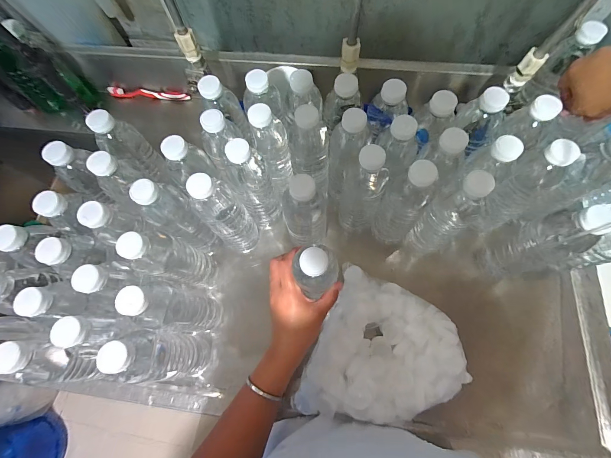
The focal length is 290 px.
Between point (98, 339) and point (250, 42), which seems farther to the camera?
point (250, 42)

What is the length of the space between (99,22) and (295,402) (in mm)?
816

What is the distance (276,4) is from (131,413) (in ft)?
6.21

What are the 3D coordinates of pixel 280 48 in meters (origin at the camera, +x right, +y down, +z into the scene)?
(-0.054, -0.386, 0.620)

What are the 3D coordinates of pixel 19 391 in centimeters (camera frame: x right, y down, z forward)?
(-104.7, 59.7, 106.4)

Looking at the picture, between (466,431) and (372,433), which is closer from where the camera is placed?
(372,433)

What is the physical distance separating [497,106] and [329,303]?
0.33m

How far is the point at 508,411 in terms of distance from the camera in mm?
431

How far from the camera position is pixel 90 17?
57.8 cm

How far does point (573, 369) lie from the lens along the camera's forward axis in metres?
0.44

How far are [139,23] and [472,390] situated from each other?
0.98 metres

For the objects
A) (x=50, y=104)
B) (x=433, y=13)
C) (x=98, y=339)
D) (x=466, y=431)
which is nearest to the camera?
(x=98, y=339)

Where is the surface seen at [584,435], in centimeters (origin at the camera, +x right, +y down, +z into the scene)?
(39.4, 29.2, 41.1)

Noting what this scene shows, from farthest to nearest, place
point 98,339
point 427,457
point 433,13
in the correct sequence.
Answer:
point 433,13, point 98,339, point 427,457

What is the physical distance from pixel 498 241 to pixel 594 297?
0.530ft

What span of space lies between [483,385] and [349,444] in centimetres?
27.0

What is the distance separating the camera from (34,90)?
0.62 metres

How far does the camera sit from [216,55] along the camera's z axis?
55.9 centimetres

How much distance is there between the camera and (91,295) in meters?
0.34

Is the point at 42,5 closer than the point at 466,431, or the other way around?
the point at 466,431

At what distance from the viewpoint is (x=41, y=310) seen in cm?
32.3

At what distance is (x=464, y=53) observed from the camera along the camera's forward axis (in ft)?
1.87

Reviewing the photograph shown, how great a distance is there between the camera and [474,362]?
461 millimetres
